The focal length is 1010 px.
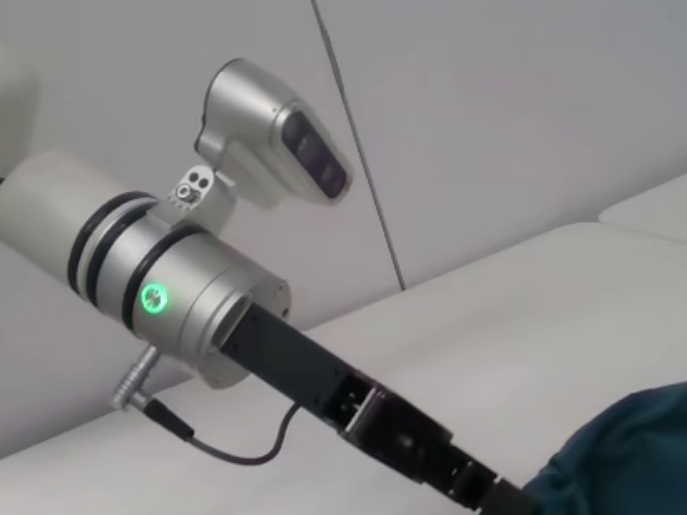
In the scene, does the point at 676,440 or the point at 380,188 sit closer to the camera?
the point at 676,440

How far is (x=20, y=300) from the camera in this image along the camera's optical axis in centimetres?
80.0

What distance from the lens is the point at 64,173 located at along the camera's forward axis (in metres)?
0.447

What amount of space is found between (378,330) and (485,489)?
0.401m

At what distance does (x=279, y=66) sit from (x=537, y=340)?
0.311 m

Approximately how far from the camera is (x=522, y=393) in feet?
2.011

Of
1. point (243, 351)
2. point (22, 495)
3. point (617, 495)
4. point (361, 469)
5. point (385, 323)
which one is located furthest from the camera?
point (385, 323)

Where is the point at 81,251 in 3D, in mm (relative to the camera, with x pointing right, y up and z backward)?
(-108, 2, -424)

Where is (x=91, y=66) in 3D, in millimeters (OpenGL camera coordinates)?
(-189, 144, -776)

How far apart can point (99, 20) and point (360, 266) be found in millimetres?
289

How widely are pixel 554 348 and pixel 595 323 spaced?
0.039 metres

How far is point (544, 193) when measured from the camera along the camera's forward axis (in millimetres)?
910

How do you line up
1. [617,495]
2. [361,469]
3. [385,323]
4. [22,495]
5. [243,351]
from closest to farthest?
[243,351] < [617,495] < [361,469] < [22,495] < [385,323]

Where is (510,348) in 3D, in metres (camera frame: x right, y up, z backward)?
(0.114, -0.062, -0.686)

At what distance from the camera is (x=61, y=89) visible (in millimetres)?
774

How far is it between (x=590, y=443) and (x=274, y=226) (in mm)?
414

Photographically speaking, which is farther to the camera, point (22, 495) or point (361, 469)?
point (22, 495)

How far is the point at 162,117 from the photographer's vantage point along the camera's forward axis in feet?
2.631

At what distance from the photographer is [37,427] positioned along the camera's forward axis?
82.3cm

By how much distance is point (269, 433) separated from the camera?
0.684m

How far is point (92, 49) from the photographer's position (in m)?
0.774

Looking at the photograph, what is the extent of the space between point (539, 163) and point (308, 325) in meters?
0.253
